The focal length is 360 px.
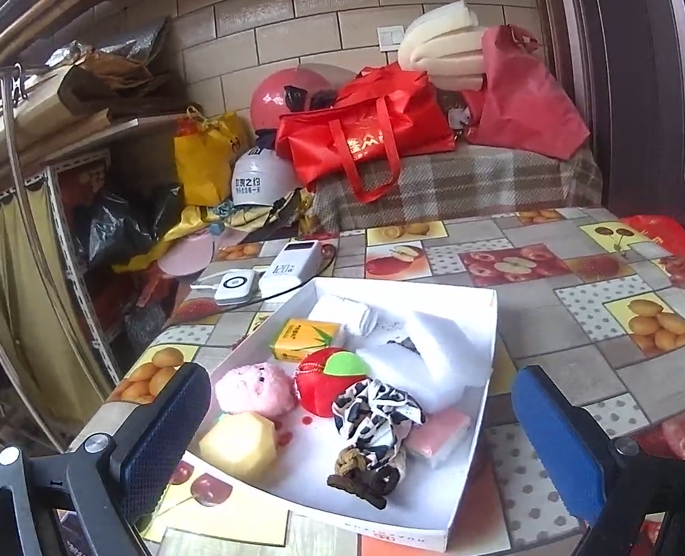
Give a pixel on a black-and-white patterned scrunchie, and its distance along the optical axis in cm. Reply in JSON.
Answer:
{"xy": [373, 412], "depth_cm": 25.0}

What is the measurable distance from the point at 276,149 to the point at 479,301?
2.213 ft

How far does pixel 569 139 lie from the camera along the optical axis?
2.207 feet

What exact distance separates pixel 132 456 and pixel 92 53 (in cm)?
99.9

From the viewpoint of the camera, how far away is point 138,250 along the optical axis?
954 millimetres

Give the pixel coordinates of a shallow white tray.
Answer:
(477, 332)

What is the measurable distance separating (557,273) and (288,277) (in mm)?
403

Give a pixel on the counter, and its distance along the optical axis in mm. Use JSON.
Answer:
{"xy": [660, 356], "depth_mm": 281}

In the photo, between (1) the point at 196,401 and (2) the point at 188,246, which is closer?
(1) the point at 196,401

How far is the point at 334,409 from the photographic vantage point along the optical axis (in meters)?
0.272

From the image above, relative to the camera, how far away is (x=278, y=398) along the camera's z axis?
0.313m

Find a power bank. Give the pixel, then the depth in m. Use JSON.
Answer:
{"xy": [291, 267], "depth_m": 0.556}

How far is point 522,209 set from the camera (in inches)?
30.89

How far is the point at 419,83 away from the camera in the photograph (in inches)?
29.11

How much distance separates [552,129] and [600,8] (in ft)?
1.259

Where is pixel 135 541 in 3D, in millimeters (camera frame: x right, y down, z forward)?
(-37, 46, 43)

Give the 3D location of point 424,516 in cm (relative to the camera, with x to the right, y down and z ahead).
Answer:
(5.6, 17.0, 21.4)

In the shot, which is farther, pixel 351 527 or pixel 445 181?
pixel 445 181

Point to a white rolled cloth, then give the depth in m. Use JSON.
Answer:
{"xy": [343, 312], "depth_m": 0.429}

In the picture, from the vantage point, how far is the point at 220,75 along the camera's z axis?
1.040 m

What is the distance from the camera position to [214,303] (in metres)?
0.563

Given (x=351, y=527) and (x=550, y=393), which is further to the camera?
(x=351, y=527)
